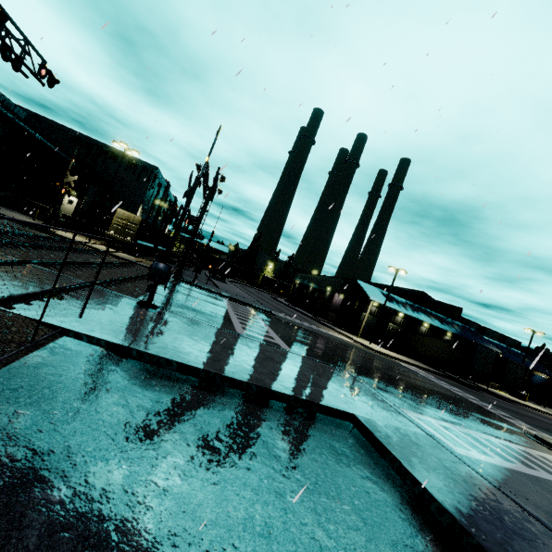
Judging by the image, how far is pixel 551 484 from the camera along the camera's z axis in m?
9.04

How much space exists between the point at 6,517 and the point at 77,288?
323 inches

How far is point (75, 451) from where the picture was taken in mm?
3329

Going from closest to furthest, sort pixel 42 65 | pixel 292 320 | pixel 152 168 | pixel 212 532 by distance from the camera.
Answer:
pixel 212 532 < pixel 42 65 < pixel 292 320 < pixel 152 168

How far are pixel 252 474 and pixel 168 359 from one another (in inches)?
123

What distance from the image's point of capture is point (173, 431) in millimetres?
4715

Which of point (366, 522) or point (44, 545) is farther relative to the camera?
point (366, 522)

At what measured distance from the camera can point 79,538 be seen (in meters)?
2.60

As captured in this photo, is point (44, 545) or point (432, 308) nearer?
point (44, 545)

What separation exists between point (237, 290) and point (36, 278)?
33.5 metres

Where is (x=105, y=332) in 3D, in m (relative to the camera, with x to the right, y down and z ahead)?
(-3.84, 1.30, 6.63)

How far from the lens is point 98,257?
69.0 feet

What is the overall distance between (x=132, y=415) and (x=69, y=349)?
2.15 meters

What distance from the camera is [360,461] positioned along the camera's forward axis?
6.25 m

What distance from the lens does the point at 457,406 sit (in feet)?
56.1

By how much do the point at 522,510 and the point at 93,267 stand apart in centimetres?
1829

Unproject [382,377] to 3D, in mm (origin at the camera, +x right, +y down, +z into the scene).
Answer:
(6159, 5889, 17012)

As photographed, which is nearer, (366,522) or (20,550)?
(20,550)

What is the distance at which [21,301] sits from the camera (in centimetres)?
650

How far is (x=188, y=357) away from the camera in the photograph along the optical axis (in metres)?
7.15

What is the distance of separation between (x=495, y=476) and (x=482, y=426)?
736 centimetres

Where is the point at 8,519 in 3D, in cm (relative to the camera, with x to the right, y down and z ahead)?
(-219, 200, 239)

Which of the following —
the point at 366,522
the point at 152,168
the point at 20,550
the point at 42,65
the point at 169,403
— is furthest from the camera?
the point at 152,168
